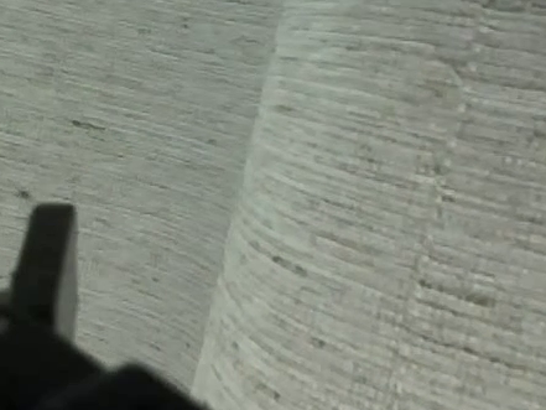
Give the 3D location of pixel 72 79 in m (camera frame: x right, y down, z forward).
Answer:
(-0.078, -0.048, 0.343)

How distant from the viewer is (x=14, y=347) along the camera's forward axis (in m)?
0.11

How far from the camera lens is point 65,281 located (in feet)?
0.43

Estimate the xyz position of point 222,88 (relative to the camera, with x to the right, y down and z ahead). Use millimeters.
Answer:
(-19, -44, 343)

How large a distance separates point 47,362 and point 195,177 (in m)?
0.24

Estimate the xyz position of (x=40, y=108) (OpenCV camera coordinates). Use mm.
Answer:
(-91, -37, 346)

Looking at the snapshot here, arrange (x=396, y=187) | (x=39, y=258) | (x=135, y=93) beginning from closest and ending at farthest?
1. (x=39, y=258)
2. (x=396, y=187)
3. (x=135, y=93)

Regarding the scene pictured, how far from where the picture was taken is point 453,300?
0.645 feet

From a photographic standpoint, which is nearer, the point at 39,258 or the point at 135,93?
the point at 39,258

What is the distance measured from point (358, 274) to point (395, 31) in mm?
54

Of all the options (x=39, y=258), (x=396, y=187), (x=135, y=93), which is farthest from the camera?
(x=135, y=93)

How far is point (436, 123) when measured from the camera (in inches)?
7.75

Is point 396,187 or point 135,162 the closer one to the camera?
point 396,187

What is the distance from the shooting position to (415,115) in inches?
7.87

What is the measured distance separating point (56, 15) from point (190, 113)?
64 millimetres

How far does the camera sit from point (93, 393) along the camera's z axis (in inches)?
3.76

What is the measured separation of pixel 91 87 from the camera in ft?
1.13

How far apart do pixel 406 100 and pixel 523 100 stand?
24 mm

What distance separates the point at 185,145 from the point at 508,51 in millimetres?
178

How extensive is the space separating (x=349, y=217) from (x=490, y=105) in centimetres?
4.0

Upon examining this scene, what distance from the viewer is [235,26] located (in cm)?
33.9

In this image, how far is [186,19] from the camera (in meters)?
0.34

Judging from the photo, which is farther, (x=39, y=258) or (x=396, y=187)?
(x=396, y=187)
